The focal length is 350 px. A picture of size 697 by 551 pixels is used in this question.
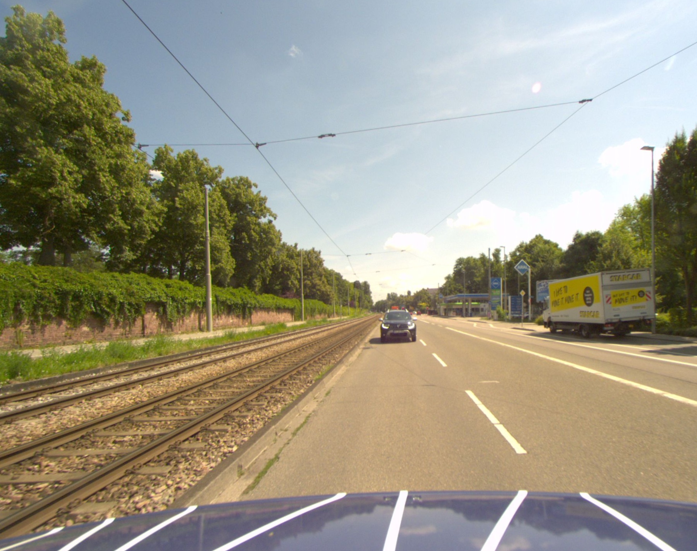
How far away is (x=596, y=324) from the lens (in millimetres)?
16064

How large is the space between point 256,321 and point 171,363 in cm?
2336

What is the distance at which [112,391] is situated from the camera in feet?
29.5

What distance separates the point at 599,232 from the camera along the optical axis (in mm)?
40429

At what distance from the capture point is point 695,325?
1631cm

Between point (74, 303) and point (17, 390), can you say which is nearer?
point (17, 390)

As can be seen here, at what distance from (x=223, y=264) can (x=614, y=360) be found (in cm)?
2828

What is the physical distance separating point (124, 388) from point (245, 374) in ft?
8.68

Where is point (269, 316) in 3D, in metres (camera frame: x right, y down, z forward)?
(-8.27, 4.66, 40.32)

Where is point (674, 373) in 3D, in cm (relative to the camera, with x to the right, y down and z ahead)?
(818, 241, 740)

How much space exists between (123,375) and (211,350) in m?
5.22

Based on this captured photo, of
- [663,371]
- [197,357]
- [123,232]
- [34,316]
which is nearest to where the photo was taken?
[663,371]

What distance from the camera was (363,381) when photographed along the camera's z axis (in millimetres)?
8399

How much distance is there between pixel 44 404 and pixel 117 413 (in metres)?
2.21

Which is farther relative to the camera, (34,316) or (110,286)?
(110,286)

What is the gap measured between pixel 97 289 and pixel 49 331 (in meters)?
2.53

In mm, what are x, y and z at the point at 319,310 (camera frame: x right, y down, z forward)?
(-4716, 6648, 65965)

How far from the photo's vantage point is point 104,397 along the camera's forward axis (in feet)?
24.7

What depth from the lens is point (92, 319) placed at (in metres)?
18.1

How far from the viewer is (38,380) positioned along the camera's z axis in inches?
357

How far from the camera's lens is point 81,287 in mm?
17276

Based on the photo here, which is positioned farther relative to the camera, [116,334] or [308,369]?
[116,334]

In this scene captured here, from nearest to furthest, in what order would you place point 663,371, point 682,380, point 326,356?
1. point 682,380
2. point 663,371
3. point 326,356
